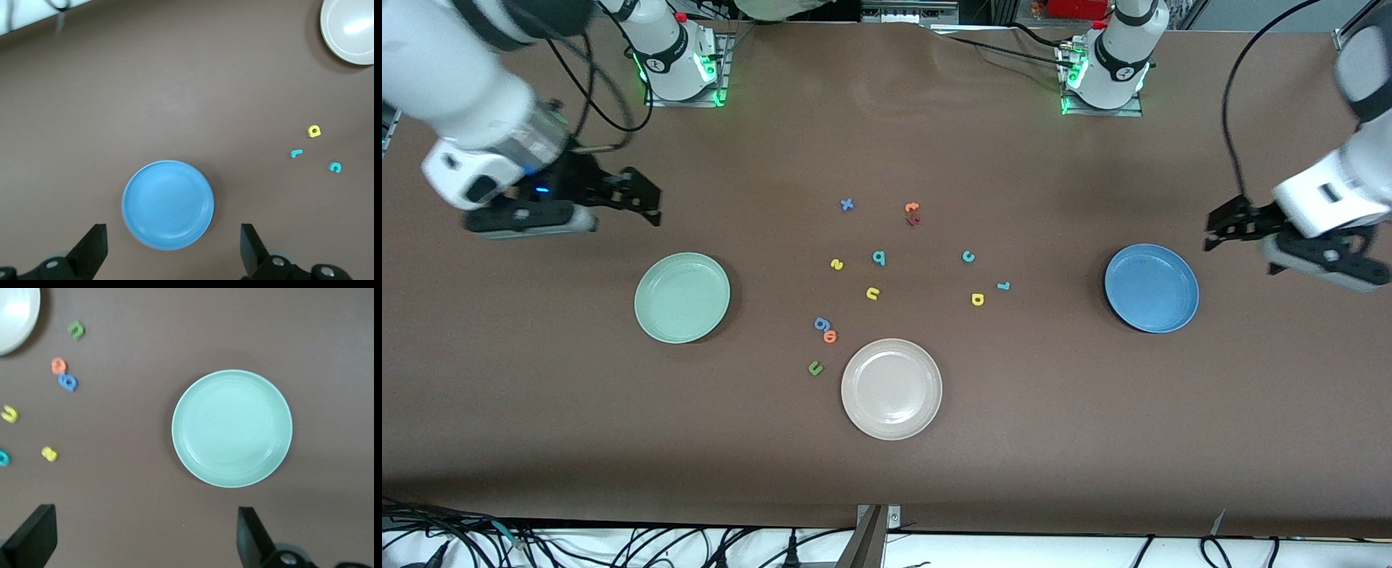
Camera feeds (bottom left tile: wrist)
**Question:** How far laterally do the gripper fingers have to travel to be aligned with the green plate near column 232, row 428, in inches? Number only. Count right as positive.
**Answer:** 4.8

**Question:** Still short of the green plate near column 232, row 428 after the jaws advance 6.4 inches straight ahead?
**Answer:** yes

